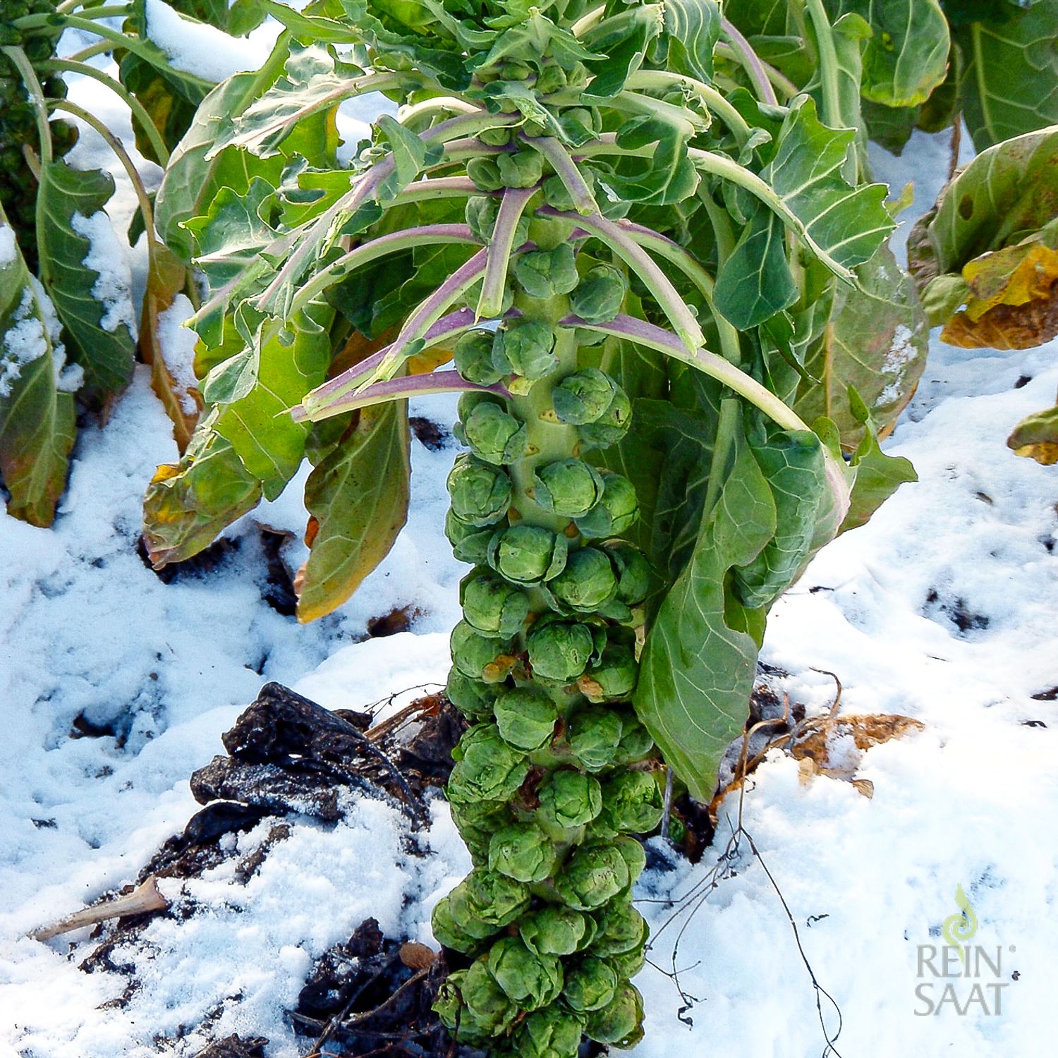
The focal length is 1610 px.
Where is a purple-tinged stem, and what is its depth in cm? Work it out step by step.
Pixel: (725, 377)
Edges: (570, 315), (848, 474)
Size in the image = √((848 - 570)² + (474 - 315)²) = 320 px
True size ≈ 13.6 cm
Depth = focal length · true size / size in the image = 1610 · 13.6 / 320 = 68.4 cm
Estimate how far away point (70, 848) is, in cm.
99.7
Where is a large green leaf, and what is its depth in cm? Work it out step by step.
Pixel: (707, 634)
Edges: (678, 774), (738, 424)
Size in the image = √((738 - 678)² + (774 - 424)²) = 355 px
True size ≈ 15.8 cm
Depth = focal length · true size / size in the image = 1610 · 15.8 / 355 = 71.7 cm
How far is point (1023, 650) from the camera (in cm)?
105.7
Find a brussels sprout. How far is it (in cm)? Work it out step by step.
Pixel: (487, 901)
Edges: (448, 910), (528, 892)
Size in the image = √((528 - 448)² + (910 - 892)²) = 82 px
True size ≈ 3.8 cm
Depth = focal length · true size / size in the image = 1610 · 3.8 / 82 = 74.6 cm
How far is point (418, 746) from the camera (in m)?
0.950
